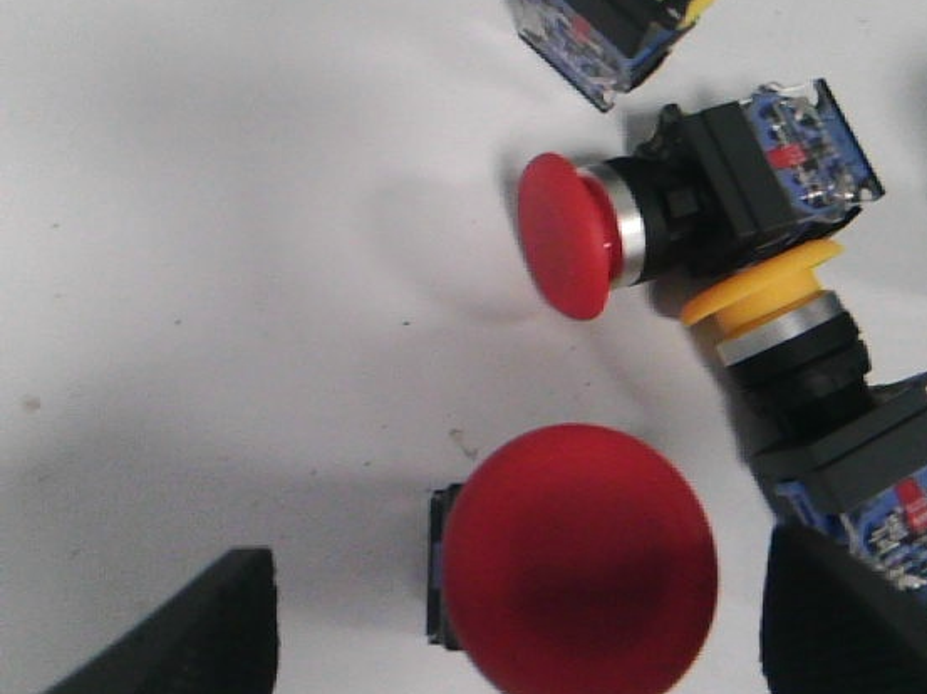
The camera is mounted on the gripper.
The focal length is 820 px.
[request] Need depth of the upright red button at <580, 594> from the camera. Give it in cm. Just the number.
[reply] 11.0
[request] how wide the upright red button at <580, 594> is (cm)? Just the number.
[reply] 3.9
